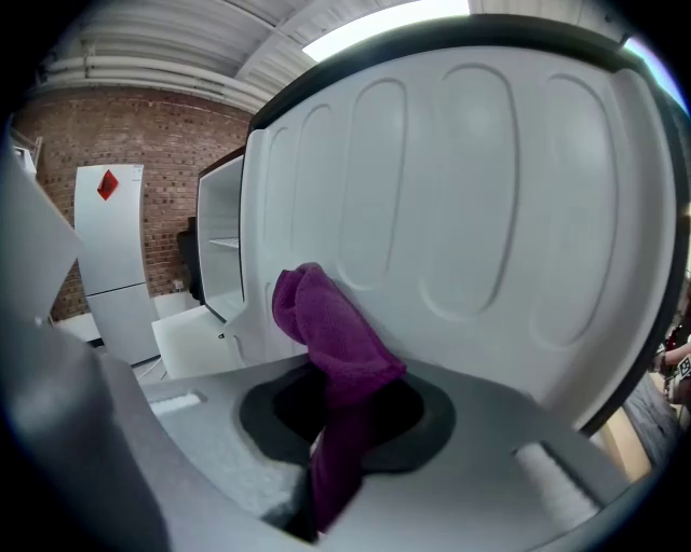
> depth from camera for the point at column 321, row 334
Answer in a sentence.
It's about 9.3 centimeters away.
> Judging from the image, how far is the point at column 321, row 334 from the point at column 204, row 284? Answer in a sentence.
The distance is about 58.0 centimeters.
> How far is the point at column 204, row 284 from me, looking through this camera? Tell me briefly.
Approximately 44.1 centimeters.
> Distance from camera: which is greater, the point at column 441, row 216 or the point at column 222, row 167? Tell me briefly.
Farther: the point at column 222, row 167
